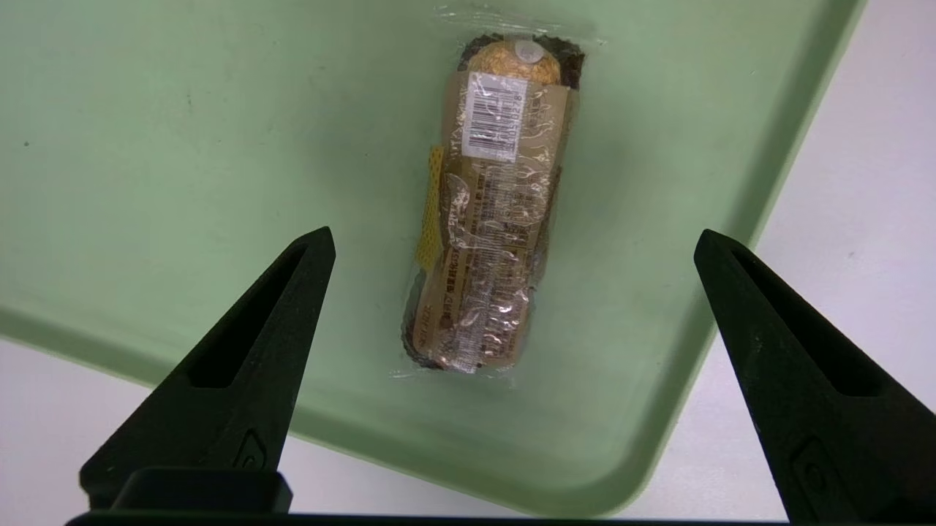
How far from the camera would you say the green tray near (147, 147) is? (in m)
Close to 0.196 m.
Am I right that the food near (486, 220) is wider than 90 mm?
no
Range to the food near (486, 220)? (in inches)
Its depth is about 6.1 in.
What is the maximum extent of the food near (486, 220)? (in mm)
About 114 mm, I think.
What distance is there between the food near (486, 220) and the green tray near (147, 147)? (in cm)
Approximately 15.0 cm.
